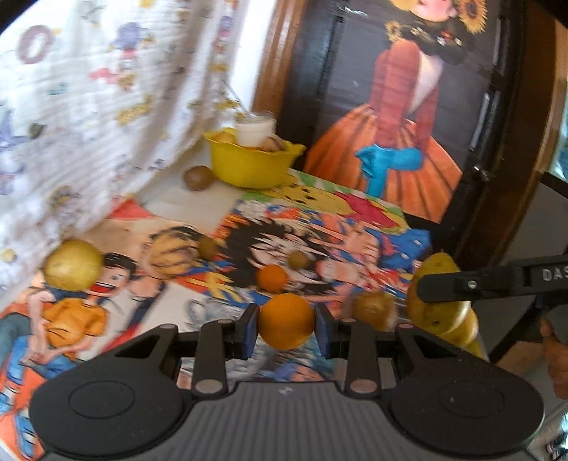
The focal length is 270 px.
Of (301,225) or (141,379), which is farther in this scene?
(301,225)

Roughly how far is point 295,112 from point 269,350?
79.2 cm

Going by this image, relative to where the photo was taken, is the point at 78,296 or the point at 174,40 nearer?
the point at 78,296

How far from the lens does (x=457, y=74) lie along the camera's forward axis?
0.642 meters

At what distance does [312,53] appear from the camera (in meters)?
0.689

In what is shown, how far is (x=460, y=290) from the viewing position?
16.5cm

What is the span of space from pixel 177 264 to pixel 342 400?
241mm

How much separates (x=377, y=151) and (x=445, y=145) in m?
0.275

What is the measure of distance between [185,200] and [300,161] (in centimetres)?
55.1

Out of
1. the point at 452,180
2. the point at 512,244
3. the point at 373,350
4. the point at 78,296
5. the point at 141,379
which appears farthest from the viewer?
the point at 452,180

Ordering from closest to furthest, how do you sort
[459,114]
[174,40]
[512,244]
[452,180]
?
1. [174,40]
2. [512,244]
3. [459,114]
4. [452,180]

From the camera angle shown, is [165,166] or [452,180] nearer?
[165,166]

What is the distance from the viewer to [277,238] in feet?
1.315

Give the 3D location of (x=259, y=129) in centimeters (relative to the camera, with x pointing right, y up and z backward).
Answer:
(-5.3, 22.5, -47.2)

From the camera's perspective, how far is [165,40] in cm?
22.7

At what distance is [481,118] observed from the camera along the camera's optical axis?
710 millimetres

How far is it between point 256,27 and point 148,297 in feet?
2.173

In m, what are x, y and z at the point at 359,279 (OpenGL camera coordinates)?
(0.102, -0.047, -0.357)

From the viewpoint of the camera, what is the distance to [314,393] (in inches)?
2.24

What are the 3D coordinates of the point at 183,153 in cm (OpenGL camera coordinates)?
(-20.0, 17.8, -45.9)

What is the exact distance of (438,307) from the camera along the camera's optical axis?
7.64 inches

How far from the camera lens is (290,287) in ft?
1.033

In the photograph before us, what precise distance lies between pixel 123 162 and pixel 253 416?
32.1cm
